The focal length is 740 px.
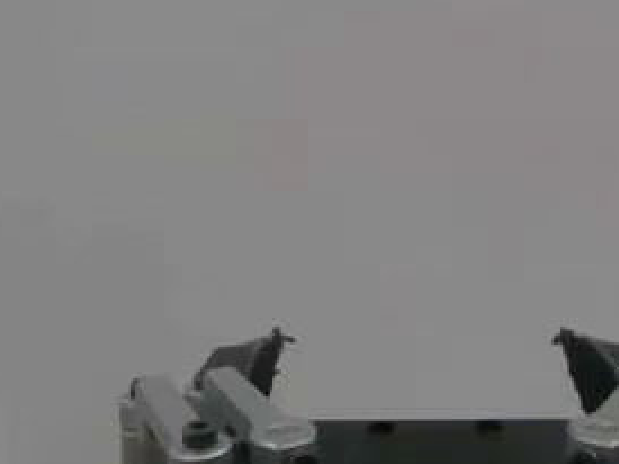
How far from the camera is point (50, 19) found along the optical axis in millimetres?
718

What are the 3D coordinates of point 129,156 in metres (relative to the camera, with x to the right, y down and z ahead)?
(-0.169, -0.072, 0.717)

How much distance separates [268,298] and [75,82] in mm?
275

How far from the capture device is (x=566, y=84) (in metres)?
0.642

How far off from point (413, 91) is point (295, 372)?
0.282m

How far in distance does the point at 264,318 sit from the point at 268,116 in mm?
189

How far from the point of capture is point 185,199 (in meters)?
0.712

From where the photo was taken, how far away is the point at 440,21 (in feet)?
2.156

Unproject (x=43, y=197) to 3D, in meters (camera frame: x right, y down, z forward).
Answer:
(-0.252, -0.034, 0.733)

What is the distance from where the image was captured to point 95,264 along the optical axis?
0.731 metres

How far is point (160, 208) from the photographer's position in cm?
71.6

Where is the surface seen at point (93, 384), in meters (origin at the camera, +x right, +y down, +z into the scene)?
(-0.204, 0.143, 0.740)

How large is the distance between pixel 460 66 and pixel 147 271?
1.148 feet

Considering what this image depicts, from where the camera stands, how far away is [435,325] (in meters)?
0.681

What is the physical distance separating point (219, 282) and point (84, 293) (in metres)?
0.132

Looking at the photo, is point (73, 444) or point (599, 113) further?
point (73, 444)

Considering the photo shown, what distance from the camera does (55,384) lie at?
747 millimetres

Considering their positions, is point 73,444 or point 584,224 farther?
point 73,444

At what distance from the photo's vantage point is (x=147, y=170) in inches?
28.17

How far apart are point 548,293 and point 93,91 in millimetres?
465
